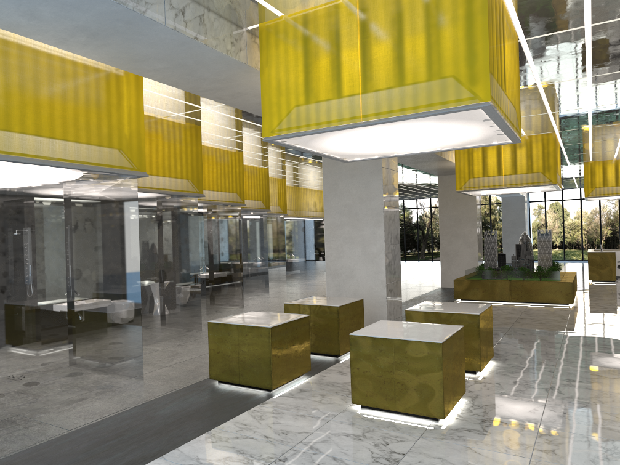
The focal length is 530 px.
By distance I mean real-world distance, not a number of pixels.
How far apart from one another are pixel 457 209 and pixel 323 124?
2055 centimetres

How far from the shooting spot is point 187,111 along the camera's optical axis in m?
13.0

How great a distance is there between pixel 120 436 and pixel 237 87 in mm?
6188

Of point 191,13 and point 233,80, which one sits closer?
point 191,13

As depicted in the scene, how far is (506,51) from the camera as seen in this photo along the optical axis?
8.47 meters

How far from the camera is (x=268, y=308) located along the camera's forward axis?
19580 millimetres

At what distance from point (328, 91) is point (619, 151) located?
73.7 feet

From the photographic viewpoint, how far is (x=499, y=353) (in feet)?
41.1

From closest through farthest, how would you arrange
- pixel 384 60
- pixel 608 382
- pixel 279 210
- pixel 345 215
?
pixel 384 60
pixel 608 382
pixel 345 215
pixel 279 210

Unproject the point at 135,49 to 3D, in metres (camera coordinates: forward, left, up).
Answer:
(7.14, 2.42, 2.60)

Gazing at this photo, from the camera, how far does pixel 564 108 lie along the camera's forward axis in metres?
16.3

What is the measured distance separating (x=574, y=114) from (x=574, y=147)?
7628 millimetres

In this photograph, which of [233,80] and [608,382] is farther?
[608,382]

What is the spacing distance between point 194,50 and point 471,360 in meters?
7.35

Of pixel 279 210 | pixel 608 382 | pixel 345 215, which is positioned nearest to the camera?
pixel 608 382

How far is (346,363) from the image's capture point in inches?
445

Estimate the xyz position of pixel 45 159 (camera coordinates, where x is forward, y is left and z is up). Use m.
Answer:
(7.44, 4.01, 1.14)

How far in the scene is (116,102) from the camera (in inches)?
350

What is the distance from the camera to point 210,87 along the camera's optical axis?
9.35 meters

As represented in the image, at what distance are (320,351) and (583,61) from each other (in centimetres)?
774

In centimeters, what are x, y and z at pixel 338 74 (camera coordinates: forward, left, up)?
(767, -38, 221)

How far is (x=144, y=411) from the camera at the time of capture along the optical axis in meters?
7.74

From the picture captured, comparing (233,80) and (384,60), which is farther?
(233,80)
